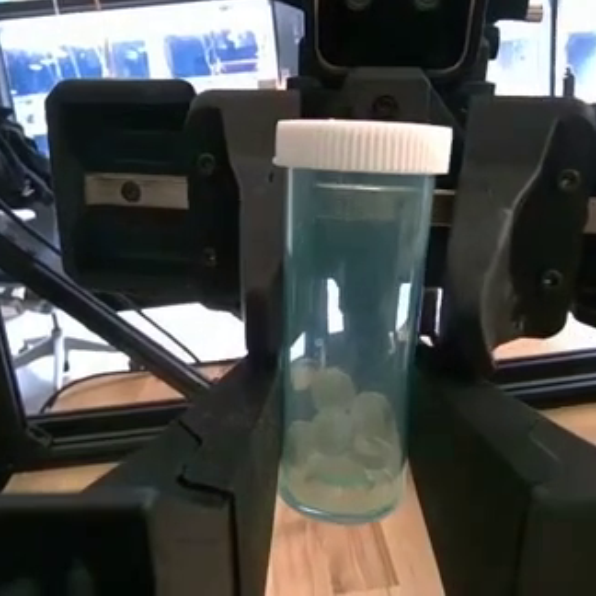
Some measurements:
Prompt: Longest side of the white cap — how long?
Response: 0.026 m.

